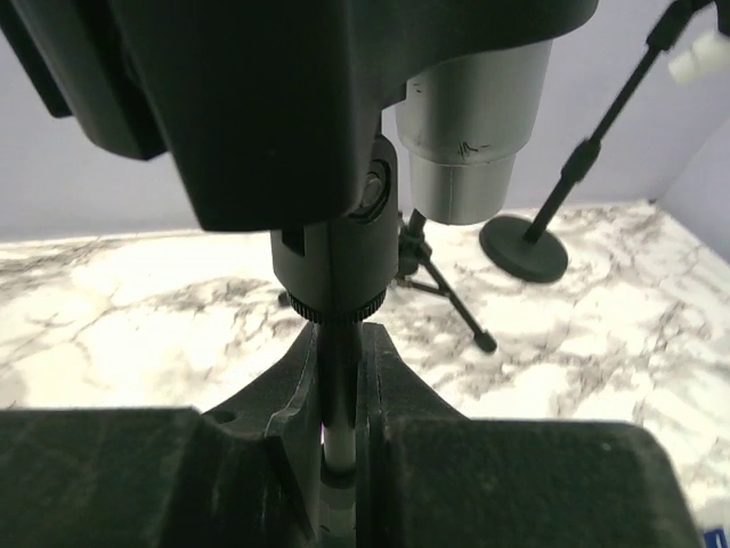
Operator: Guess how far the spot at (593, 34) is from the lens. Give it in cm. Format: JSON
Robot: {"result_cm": 46.0}
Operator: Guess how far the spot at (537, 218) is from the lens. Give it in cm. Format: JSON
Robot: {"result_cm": 51.1}
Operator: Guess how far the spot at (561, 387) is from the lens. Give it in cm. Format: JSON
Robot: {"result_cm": 41.1}
